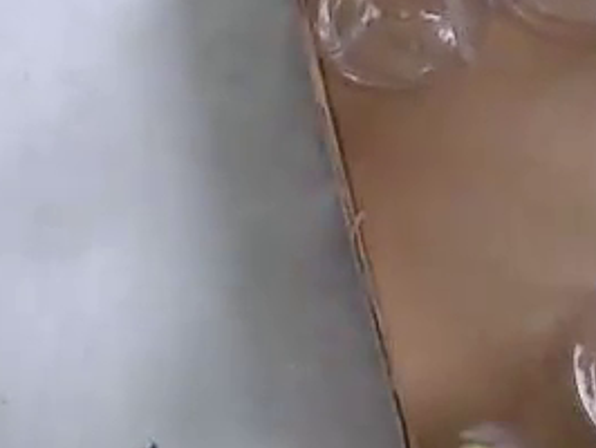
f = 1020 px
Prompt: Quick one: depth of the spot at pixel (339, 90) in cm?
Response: Around 22.0 centimeters.

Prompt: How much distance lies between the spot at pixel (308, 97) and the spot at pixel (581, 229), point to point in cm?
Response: Around 6.2 centimeters.

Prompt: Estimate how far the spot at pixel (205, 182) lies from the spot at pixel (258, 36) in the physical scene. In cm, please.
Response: Around 3.6 centimeters.

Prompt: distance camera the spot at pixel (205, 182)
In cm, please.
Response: Around 21.3 centimeters.

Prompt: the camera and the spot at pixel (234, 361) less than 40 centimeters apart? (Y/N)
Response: Y.

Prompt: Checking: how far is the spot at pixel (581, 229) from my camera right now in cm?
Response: Around 20.9 centimeters.

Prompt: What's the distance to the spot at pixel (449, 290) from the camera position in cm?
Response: Around 20.5 centimeters.

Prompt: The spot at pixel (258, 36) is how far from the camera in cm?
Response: Around 22.5 centimeters.

